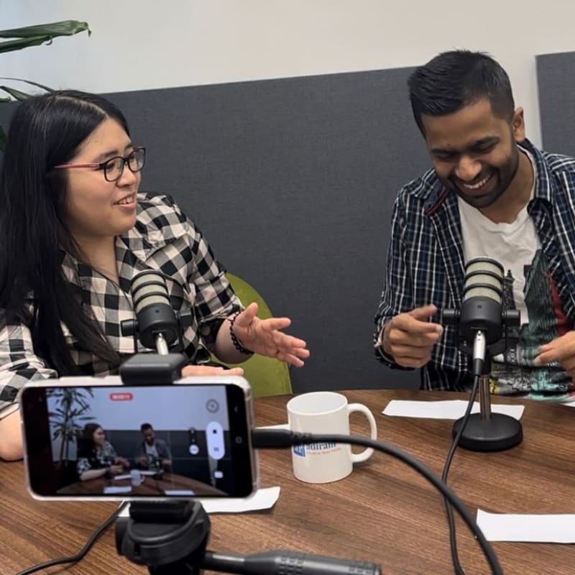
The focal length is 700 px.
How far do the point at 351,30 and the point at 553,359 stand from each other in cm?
132

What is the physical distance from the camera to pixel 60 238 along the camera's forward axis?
4.34 feet

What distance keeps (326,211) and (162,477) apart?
5.39 ft

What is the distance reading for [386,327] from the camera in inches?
49.9

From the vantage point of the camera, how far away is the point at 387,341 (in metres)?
1.26

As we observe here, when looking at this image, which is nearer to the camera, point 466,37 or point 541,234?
point 541,234

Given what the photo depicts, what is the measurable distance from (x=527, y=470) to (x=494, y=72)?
0.79 meters

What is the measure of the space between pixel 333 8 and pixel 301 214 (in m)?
0.60

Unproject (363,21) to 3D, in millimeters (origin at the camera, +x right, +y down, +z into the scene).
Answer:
(219, -768, 2025)

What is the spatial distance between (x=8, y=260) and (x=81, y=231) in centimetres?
16

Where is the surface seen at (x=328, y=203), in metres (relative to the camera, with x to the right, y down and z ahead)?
(0.12, -0.25, 2.10)

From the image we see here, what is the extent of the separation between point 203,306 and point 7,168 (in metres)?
0.49

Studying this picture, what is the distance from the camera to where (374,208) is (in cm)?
207

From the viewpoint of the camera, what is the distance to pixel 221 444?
0.50 metres

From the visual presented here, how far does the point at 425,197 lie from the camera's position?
1.51m

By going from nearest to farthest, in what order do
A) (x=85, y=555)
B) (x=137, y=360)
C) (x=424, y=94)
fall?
(x=137, y=360)
(x=85, y=555)
(x=424, y=94)

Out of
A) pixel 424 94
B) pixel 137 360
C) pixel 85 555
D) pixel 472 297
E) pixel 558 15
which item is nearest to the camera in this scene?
pixel 137 360

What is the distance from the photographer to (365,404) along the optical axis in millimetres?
1136

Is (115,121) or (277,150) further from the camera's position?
(277,150)

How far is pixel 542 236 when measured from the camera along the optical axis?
139cm

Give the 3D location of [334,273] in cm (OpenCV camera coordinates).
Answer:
(14, -4, 213)

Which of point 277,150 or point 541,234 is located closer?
point 541,234

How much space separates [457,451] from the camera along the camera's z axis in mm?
950
